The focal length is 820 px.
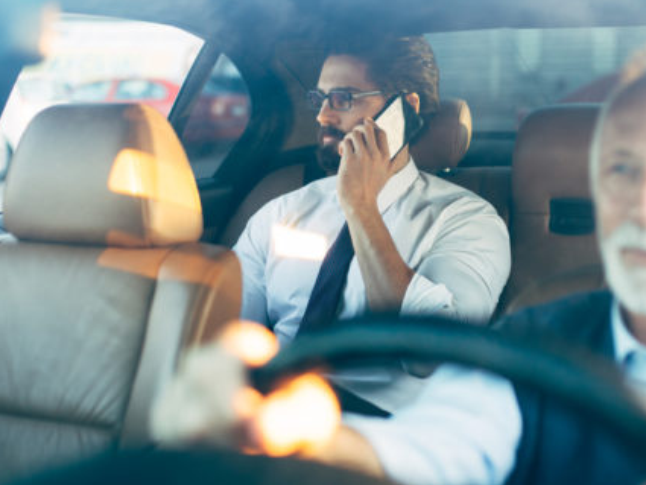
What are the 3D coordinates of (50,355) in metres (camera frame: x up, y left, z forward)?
(-0.22, 0.53, 1.66)

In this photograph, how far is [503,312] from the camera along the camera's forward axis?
3.97ft

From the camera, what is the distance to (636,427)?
66cm

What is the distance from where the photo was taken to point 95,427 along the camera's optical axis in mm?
1587

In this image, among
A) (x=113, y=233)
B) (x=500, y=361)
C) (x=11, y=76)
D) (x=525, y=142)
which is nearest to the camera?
(x=500, y=361)

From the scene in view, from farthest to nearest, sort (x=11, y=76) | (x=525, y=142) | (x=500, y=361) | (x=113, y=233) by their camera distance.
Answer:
(x=11, y=76), (x=113, y=233), (x=525, y=142), (x=500, y=361)

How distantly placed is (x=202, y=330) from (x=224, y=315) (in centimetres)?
8

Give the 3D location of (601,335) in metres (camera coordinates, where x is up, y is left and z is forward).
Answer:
(-0.11, -0.32, 0.91)

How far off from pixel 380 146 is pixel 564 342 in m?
1.03

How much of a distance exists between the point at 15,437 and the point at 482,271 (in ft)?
3.13

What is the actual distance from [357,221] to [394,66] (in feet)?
1.08

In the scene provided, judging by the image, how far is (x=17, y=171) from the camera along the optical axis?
1.77 meters

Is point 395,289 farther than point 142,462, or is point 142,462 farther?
point 395,289

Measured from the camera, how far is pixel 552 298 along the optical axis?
1.05 metres

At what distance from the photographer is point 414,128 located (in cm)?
179

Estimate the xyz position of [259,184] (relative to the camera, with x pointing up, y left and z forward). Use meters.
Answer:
(0.17, 0.19, 2.51)

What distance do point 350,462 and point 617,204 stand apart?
1.37ft

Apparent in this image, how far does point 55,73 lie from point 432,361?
1413 millimetres

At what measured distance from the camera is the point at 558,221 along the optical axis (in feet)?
4.40

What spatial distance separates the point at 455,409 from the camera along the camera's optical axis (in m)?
1.00

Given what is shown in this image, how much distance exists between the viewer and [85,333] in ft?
5.40

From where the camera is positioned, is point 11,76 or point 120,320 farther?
point 11,76
